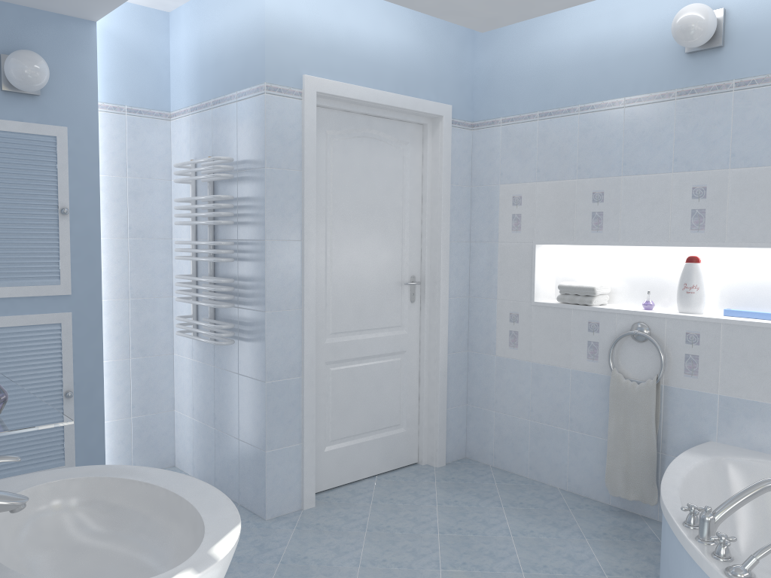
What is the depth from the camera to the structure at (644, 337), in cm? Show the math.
Edge pixels: (617, 337), (658, 383)
True size parallel to the image plane ≈ 29.7 cm
Size in pixels = √((658 - 617)² + (383 - 337)²) = 62 px
Focal length ≈ 670 px
Depth = focal length × true size / size in pixels = 670 × 29.7 / 62 = 321.0 cm
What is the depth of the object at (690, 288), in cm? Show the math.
Edge pixels: (693, 255), (690, 313)
True size parallel to the image plane ≈ 27.5 cm
Size in pixels = √((693 - 690)² + (313 - 255)²) = 58 px
Depth = focal length × true size / size in pixels = 670 × 27.5 / 58 = 317.7 cm
